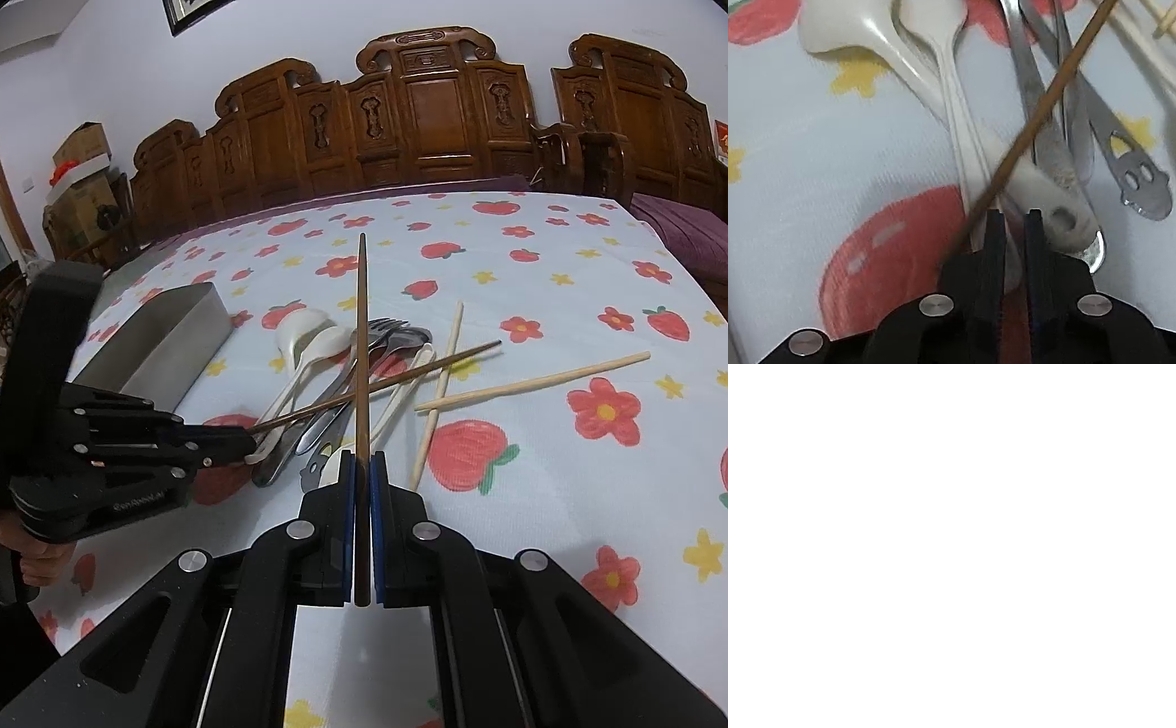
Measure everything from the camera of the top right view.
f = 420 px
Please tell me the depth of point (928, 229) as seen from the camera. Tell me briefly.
Close to 14.2 centimeters.

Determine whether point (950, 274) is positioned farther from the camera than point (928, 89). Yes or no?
no

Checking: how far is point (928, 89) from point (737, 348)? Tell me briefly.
Somewhere around 12.2 centimeters.

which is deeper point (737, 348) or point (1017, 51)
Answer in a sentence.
I think point (1017, 51).

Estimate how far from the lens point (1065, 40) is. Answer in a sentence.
It's 16.2 centimeters away.

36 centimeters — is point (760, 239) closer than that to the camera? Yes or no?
yes

